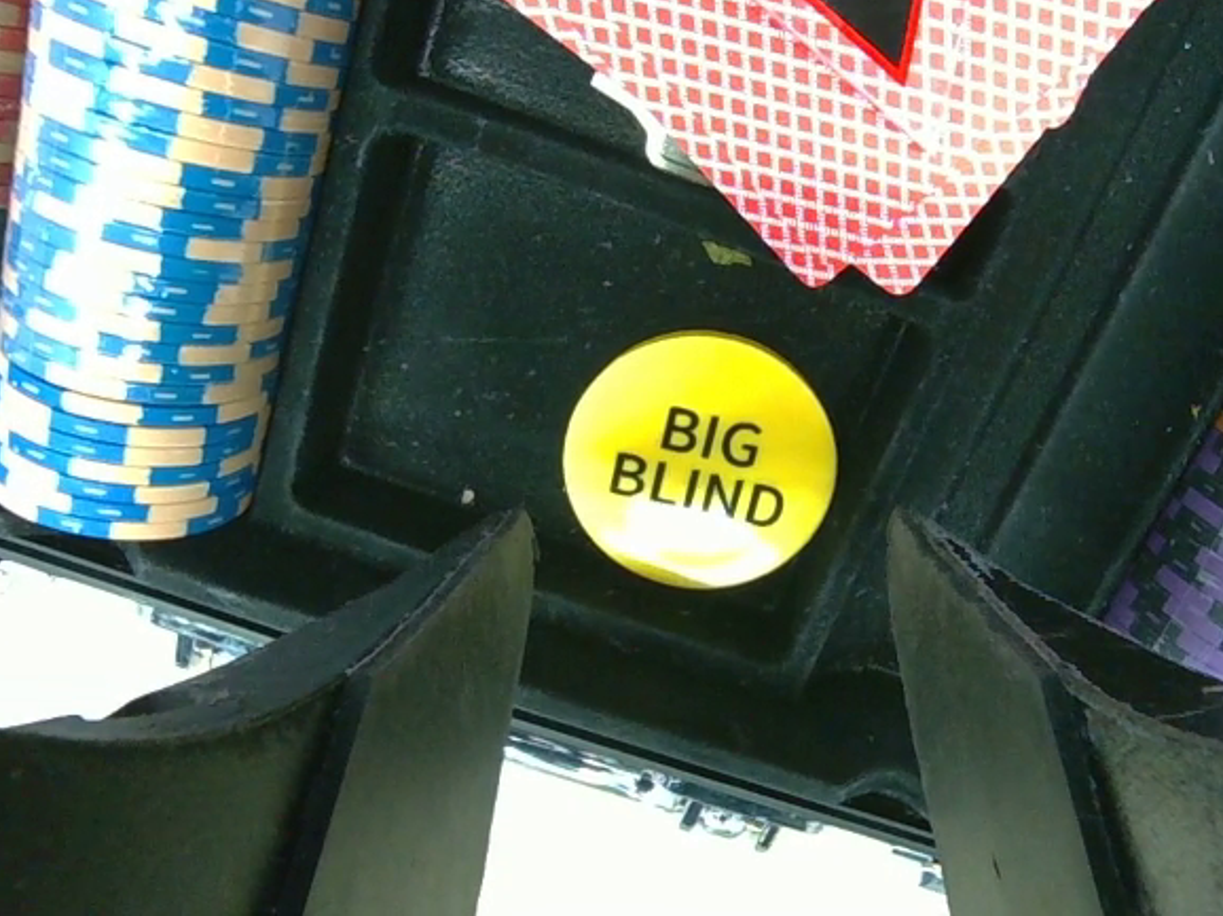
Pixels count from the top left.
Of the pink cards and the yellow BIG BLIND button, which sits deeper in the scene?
The yellow BIG BLIND button.
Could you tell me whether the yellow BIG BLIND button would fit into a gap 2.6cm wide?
No.
